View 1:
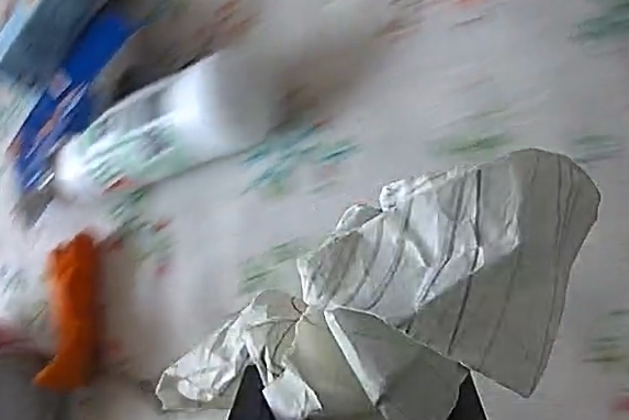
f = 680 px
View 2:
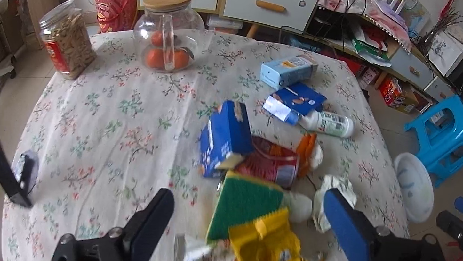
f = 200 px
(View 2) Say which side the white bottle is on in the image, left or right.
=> right
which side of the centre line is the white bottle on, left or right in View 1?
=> left
